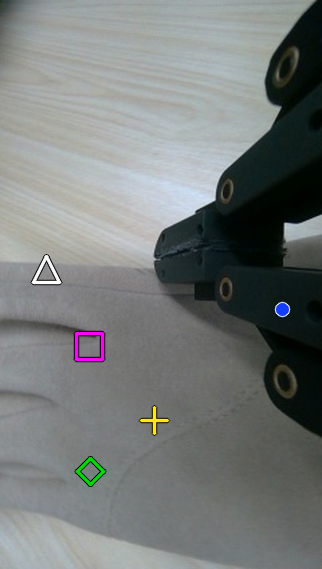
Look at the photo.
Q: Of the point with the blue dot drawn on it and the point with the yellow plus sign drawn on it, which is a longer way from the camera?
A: point with the yellow plus sign drawn on it
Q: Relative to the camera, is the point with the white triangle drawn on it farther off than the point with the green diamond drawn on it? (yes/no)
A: Yes
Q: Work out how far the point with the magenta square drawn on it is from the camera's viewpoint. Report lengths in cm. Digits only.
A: 11.7
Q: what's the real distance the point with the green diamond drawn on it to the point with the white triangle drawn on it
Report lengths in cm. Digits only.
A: 8.6
